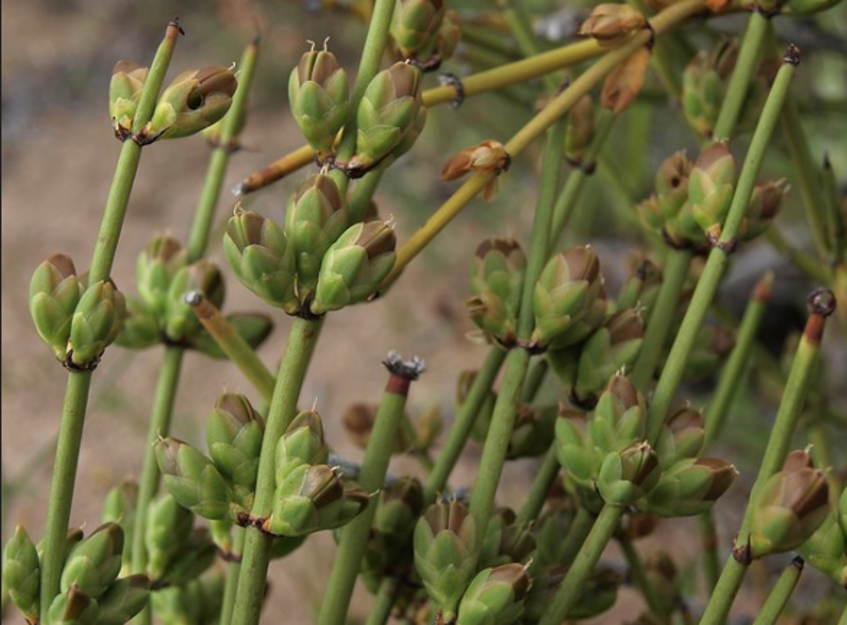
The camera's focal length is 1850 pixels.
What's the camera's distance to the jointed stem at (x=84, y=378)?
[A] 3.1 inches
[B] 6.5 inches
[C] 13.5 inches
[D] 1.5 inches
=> [B] 6.5 inches
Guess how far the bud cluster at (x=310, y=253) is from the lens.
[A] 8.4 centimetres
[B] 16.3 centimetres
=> [B] 16.3 centimetres
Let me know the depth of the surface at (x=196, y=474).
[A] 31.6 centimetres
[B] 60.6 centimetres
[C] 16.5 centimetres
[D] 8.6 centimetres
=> [C] 16.5 centimetres
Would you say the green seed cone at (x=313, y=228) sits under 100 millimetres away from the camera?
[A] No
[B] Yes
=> [A] No
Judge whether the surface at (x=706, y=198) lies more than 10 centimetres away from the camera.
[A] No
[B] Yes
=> [B] Yes
